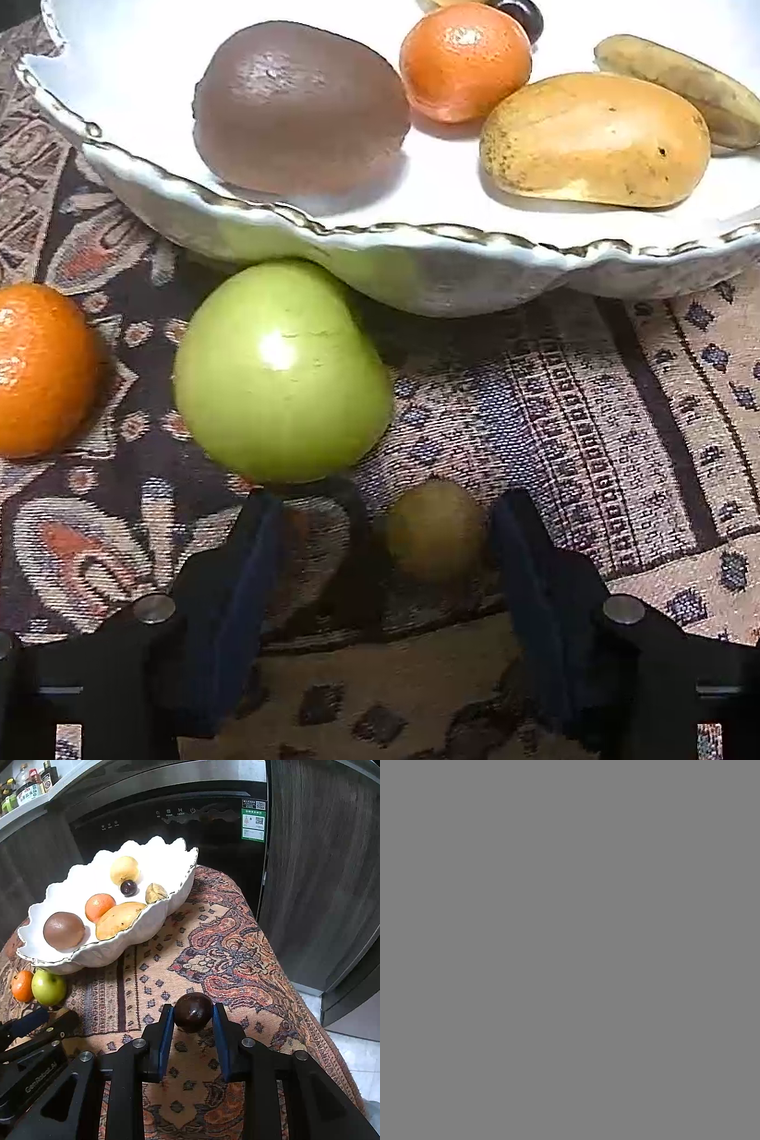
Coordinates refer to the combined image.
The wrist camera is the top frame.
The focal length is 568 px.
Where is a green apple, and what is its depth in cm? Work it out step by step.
Location: (282, 371)
Edges: (226, 279), (327, 479)
Size in pixels = sqrt((327 - 226)^2 + (479 - 279)^2) = 224 px
Physical size: about 4.6 cm
Depth = focal length * physical size / size in pixels = 568 * 4.6 / 224 = 11.7 cm
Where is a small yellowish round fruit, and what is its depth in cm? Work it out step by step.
Location: (434, 529)
Edges: (408, 579), (467, 490)
Size in pixels = sqrt((467 - 408)^2 + (579 - 490)^2) = 107 px
Physical size: about 2.3 cm
Depth = focal length * physical size / size in pixels = 568 * 2.3 / 107 = 12.2 cm
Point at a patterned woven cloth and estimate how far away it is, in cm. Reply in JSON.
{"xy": [626, 396], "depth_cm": 14.6}
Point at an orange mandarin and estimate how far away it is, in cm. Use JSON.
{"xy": [17, 368], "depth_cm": 11.5}
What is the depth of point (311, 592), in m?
0.12
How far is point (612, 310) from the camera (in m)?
0.16
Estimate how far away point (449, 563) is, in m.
0.11
